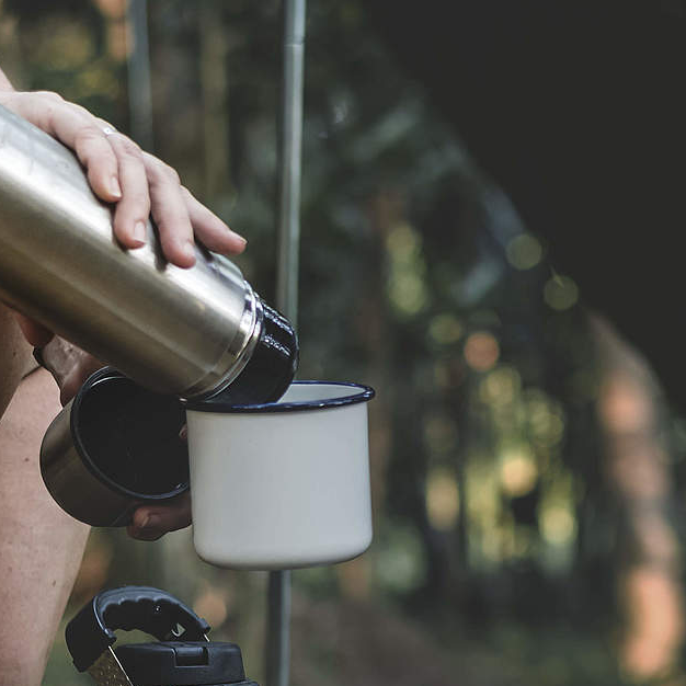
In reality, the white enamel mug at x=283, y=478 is 4 inches wide.
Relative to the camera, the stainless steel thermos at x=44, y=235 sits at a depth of 40 inches.
